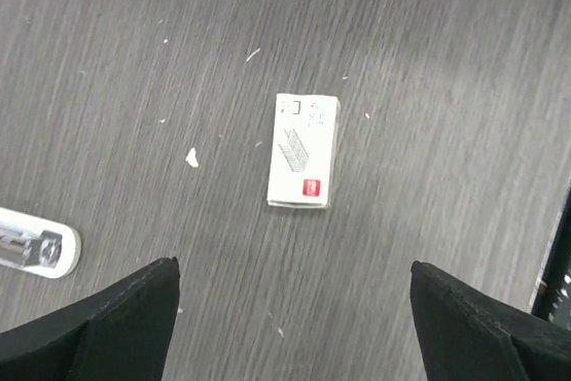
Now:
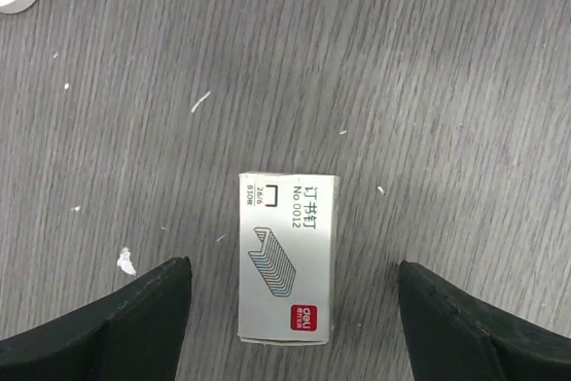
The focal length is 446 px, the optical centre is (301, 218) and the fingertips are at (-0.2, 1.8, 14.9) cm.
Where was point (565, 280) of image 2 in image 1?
[487, 181]
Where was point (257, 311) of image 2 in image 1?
[281, 182]
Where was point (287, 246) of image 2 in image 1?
[304, 140]
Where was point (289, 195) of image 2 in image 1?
[308, 107]
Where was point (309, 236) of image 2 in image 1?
[319, 133]
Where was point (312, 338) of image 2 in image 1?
[316, 201]
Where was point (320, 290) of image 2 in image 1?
[324, 169]
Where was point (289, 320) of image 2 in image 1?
[301, 189]
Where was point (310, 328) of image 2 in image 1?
[315, 195]
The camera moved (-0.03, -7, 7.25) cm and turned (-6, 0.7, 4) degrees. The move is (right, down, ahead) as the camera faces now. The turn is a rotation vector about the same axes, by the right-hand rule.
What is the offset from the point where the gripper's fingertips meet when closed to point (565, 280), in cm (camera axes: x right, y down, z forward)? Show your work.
Match in image 1: (487, 181)
Lens distortion: small
With the camera's turn undone = (487, 181) rotated by (6, -0.7, -4) degrees = (479, 121)
Parallax in y = 121 - 280 = -159 px
Pixels from centre = 121 - 218 = -97 px
Depth = (focal length * move down - pixels from centre * move ahead) / parallax = (446 * (-7) - (-97) * 7.25) / (-159) = (-3122 - (-703.25)) / (-159) = -2418.75 / (-159) = 15.2 cm
Right of the camera = (x - centre x) * depth / focal length = (565 - 301) * 15.2 / 446 = 9.0 cm
Down from the camera = (y - centre y) * depth / focal length = (280 - 218) * 15.2 / 446 = 2.1 cm
Offset = (right, down, depth) - fingertips = (9.0, 2.1, 15.2) - (-0.2, 1.8, 14.9) = (9.2, 0.3, 0.3) cm
Between the fingers? no
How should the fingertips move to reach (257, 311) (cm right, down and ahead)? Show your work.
Match in image 1: (281, 182)
Lens distortion: small
With the camera's turn undone = (281, 182) rotated by (6, -0.7, -4) degrees = (271, 136)
Parallax in y = 136 - 311 = -175 px
Pixels from centre = 136 - 218 = -82 px
Depth = (focal length * move down - pixels from centre * move ahead) / parallax = (446 * (-7) - (-82) * 7.25) / (-175) = (-3122 - (-594.5)) / (-175) = -2527.5 / (-175) = 14.4 cm
Right of the camera = (x - centre x) * depth / focal length = (257 - 301) * 14.4 / 446 = -1.4 cm
Down from the camera = (y - centre y) * depth / focal length = (311 - 218) * 14.4 / 446 = 3.0 cm
Offset = (right, down, depth) - fingertips = (-1.4, 3.0, 14.4) - (-0.2, 1.8, 14.9) = (-1.2, 1.2, -0.5) cm
Between the fingers? yes
